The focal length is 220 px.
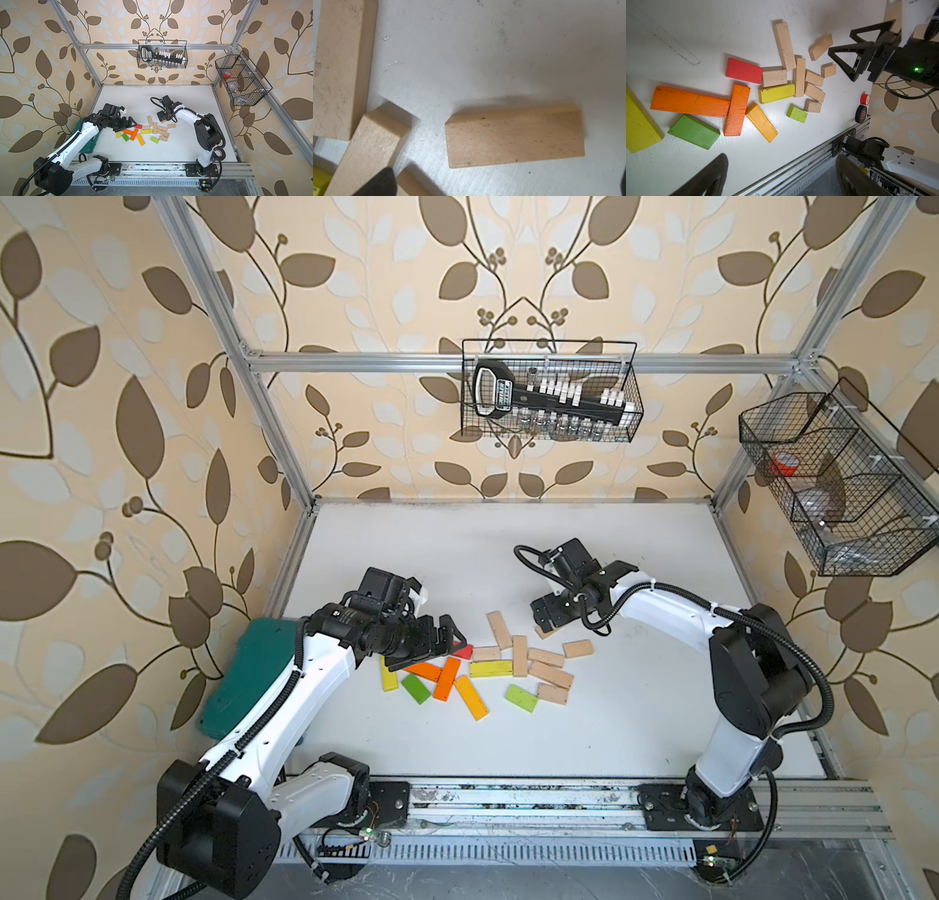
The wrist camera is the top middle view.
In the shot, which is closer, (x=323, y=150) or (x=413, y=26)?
(x=413, y=26)

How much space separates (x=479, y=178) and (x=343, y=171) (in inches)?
3.77

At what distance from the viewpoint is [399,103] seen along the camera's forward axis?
177 millimetres

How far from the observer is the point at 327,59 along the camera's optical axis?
0.536ft

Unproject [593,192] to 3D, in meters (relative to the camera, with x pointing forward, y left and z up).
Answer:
(0.170, -0.094, -0.065)

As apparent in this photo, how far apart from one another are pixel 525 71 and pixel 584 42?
4.8 centimetres

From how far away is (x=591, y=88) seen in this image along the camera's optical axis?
0.154 meters

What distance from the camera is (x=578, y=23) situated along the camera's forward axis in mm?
146

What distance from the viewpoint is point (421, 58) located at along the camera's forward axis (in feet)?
0.547

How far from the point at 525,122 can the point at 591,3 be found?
3.65 inches

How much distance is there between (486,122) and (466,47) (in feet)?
0.169

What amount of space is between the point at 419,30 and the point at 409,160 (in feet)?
0.300

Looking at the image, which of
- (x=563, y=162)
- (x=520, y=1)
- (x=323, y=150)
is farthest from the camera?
(x=323, y=150)

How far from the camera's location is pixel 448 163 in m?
0.182

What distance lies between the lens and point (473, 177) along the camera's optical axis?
0.594ft

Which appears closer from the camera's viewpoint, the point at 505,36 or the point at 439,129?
the point at 505,36

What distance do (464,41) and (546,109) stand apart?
0.075 metres

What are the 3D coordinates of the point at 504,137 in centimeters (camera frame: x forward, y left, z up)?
(15.7, -2.5, -2.4)

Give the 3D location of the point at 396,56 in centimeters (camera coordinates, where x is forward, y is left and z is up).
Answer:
(16.9, 5.2, 3.0)

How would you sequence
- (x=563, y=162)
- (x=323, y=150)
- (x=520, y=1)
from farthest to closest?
(x=323, y=150) → (x=563, y=162) → (x=520, y=1)

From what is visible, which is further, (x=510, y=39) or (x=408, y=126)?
(x=408, y=126)

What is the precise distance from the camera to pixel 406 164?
18.6cm

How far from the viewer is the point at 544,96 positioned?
160 millimetres
